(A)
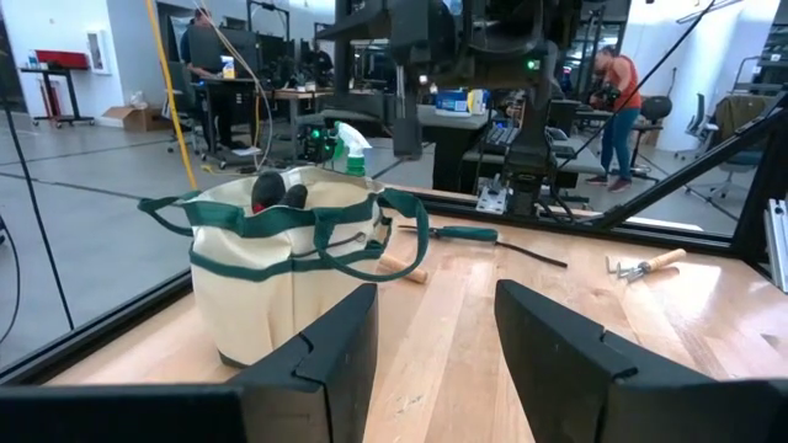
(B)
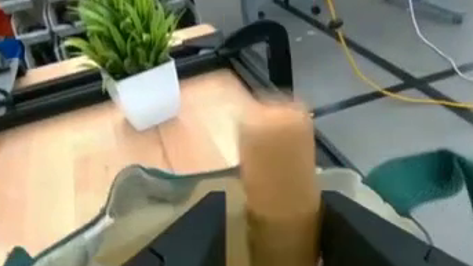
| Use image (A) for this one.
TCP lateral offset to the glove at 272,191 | Left by 5.1 inches |
